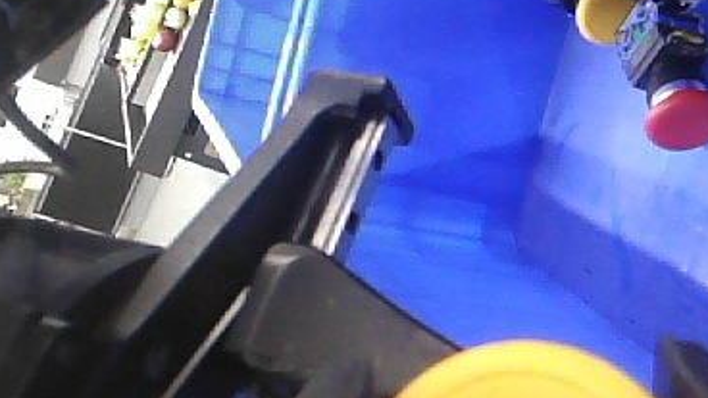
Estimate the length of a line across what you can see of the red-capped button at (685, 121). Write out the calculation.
Actual size: about 2.8 cm
Edges: (685, 89), (685, 149)
Size in the image = 149 - 89 = 60 px
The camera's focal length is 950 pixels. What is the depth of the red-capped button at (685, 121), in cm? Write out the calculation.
Distance from the camera = focal length * actual size / size in the image = 950 * 2.8 / 60 = 44.3 cm
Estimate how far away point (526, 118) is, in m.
0.604
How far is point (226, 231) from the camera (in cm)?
17.5
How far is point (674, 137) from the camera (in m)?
0.440
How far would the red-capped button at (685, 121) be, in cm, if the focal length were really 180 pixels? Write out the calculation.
Distance from the camera = focal length * actual size / size in the image = 180 * 2.8 / 60 = 8.4 cm
